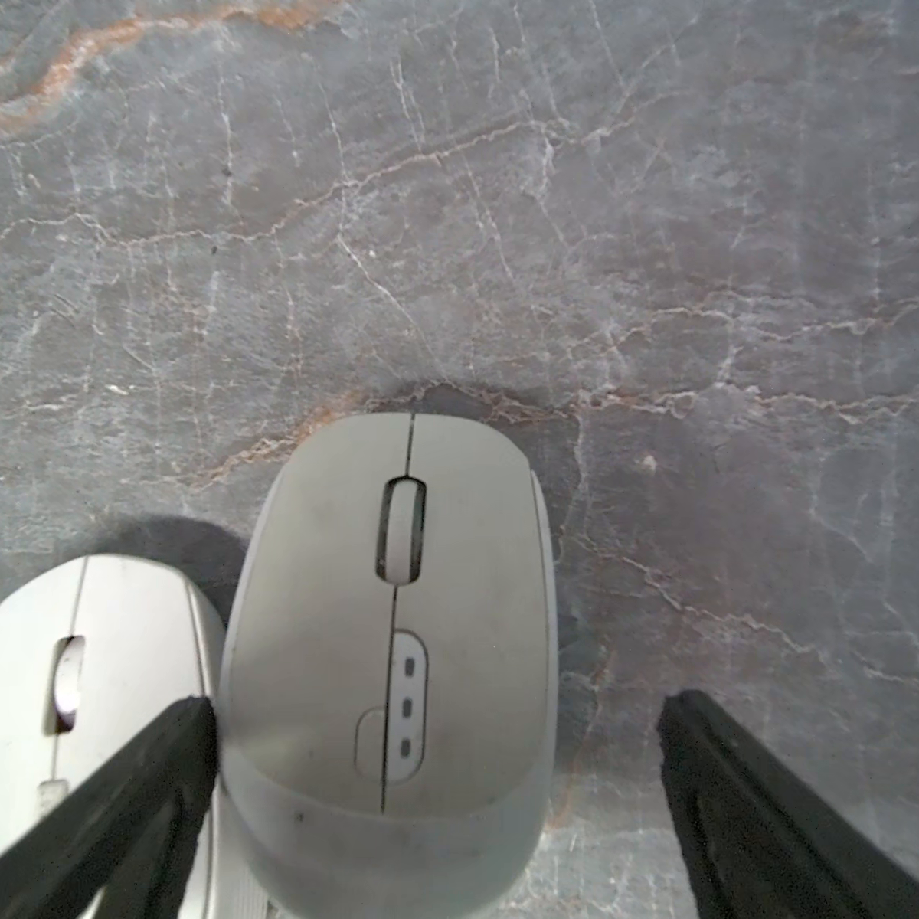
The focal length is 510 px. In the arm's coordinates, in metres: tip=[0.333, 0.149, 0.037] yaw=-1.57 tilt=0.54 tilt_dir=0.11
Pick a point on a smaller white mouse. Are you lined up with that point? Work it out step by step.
Smaller white mouse: at (73, 715)
Spot straight below the gripper: (442, 738)
Gap right in the image ≈ -0.075 m
Gap up in the image ≈ 0.000 m
Image right, in the arm's axes = (cos(yaw), sin(yaw)) = (cos(-1.57), sin(-1.57)) = (0.001, -1.000)
Image up, in the arm's axes = (-sin(yaw), cos(yaw)) = (1.000, 0.001)
Move = gap right × image right + gap up × image up = -0.075 × (0.001, -1.000) + 0.000 × (1.000, 0.001) = (0.000, 0.075) m
New position = tip + move = (0.333, 0.149) + (0.000, 0.075) = (0.333, 0.224) m
Length of the move = √(0.000² + 0.075²) = 0.075 m
Lined up (within 0.02 m)? 0.075 ≥ 0.02, so no
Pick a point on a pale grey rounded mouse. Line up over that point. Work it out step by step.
Pale grey rounded mouse: at (392, 636)
Spot straight below the gripper: (442, 738)
Gap right in the image ≈ -0.008 m
Gap up in the image ≈ 0.019 m
Image right, in the arm's axes = (cos(yaw), sin(yaw)) = (cos(-1.57), sin(-1.57)) = (0.001, -1.000)
Image up, in the arm's axes = (-sin(yaw), cos(yaw)) = (1.000, 0.001)
Move = gap right × image right + gap up × image up = -0.008 × (0.001, -1.000) + 0.019 × (1.000, 0.001) = (0.019, 0.008) m
New position = tip + move = (0.333, 0.149) + (0.019, 0.008) = (0.352, 0.157) m
Length of the move = √(0.019² + 0.008²) = 0.021 m
Lined up before the move (within 0.02 m)? 0.021 ≥ 0.02, so no
